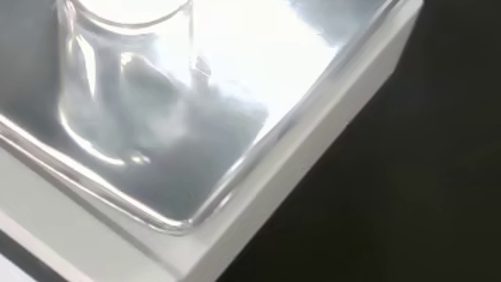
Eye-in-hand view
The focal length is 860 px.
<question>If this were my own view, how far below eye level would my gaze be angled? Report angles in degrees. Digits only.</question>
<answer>62</answer>
